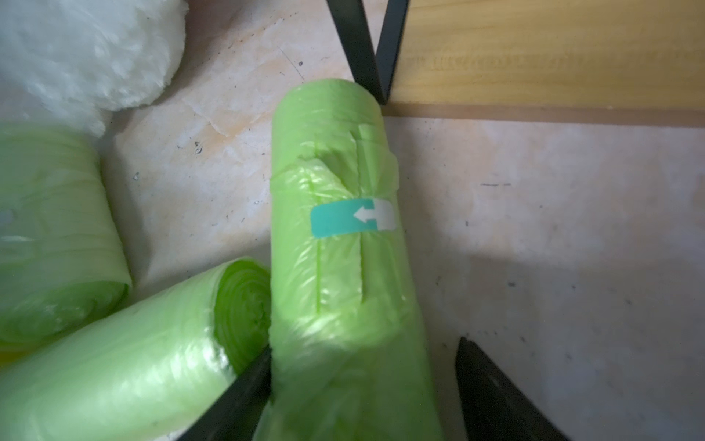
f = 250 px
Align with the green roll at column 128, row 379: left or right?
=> left
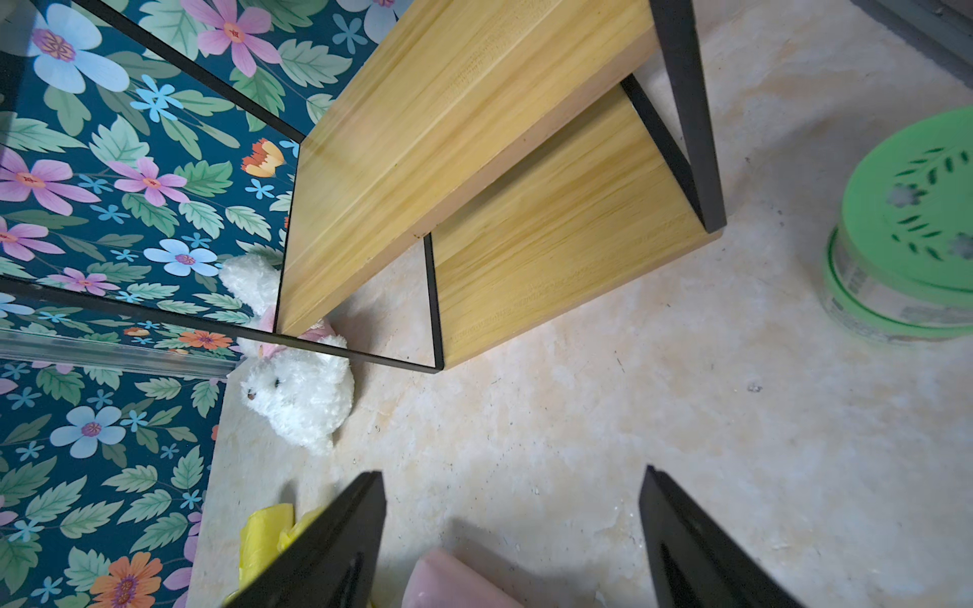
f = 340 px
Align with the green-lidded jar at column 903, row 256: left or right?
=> right
